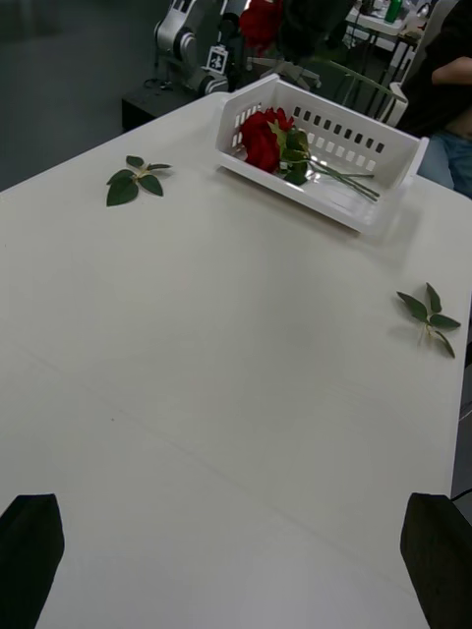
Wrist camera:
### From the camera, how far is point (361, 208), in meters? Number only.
0.755

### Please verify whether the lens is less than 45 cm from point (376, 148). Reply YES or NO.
NO

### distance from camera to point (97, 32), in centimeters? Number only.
331.4

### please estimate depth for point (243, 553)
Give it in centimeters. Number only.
34.1

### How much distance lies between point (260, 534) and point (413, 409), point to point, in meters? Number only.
0.253

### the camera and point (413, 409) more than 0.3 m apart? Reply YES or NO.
YES

